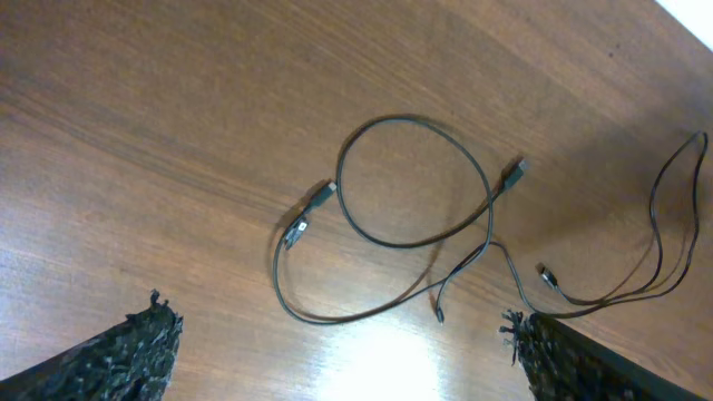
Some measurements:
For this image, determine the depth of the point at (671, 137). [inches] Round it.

approximately 19in

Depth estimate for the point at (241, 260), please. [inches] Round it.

approximately 14in

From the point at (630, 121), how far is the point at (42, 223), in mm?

approximately 645mm

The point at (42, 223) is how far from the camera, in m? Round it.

approximately 0.31m

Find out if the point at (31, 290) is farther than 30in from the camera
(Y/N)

N

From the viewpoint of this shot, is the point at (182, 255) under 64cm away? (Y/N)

Y

